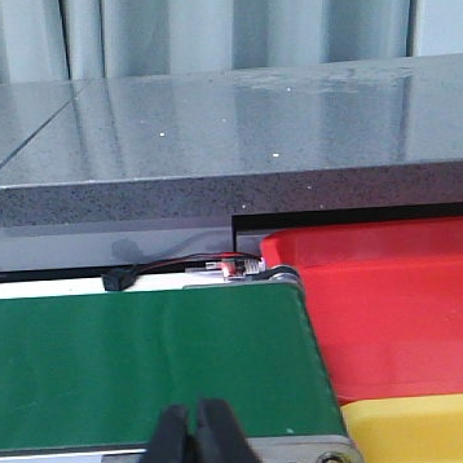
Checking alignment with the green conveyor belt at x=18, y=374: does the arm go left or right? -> Left.
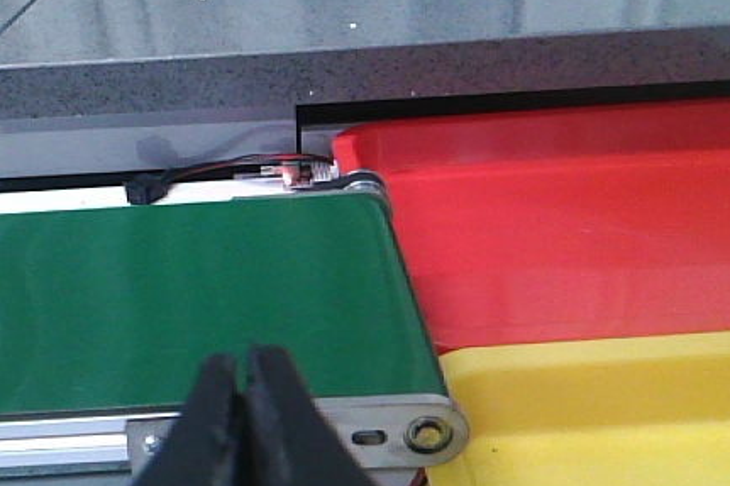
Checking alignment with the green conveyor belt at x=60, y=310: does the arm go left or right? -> Left.
